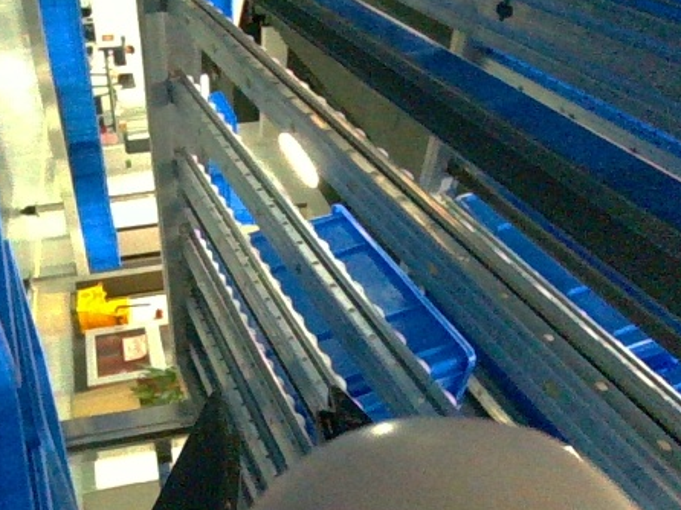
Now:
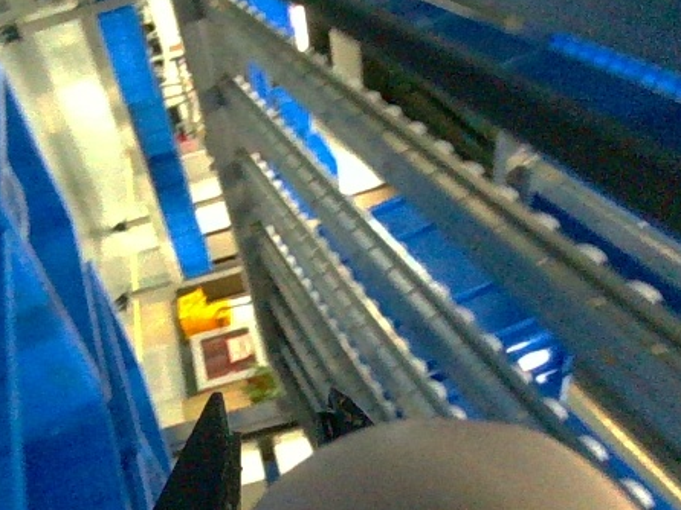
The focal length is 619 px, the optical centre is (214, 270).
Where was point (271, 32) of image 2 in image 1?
[239, 37]
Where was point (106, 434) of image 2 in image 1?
[16, 421]
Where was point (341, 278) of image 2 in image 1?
[271, 289]
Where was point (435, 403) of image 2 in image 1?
hidden
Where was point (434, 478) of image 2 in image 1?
on the gripper
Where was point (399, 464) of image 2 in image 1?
on the gripper
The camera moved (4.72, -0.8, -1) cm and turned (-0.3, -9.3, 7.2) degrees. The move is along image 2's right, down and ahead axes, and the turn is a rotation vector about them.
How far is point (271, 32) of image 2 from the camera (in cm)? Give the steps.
In image 1: (239, 37)
Lens distortion: small
Without the rotation = (239, 37) rotated by (0.3, 9.3, -7.2) degrees = (311, 22)
Disparity in x = 311 - 271 = 40 px
Pixels from centre = 311 - 214 = 97 px
Depth = (focal length × move right - pixels from centre × move ahead) / disparity = (619 × 4.72 - 97 × (-1)) / 40 = (2921.68 - (-97)) / 40 = 3018.68 / 40 = 75.5 cm
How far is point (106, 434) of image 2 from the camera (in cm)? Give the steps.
In image 1: (16, 421)
Lens distortion: small
Without the rotation = (16, 421) rotated by (0.3, 9.3, -7.2) degrees = (141, 429)
Disparity in x = 141 - 106 = 35 px
Pixels from centre = 141 - 214 = -73 px
Depth = (focal length × move right - pixels from centre × move ahead) / disparity = (619 × 4.72 - (-73) × (-1)) / 35 = (2921.68 - 73) / 35 = 2848.68 / 35 = 81.4 cm
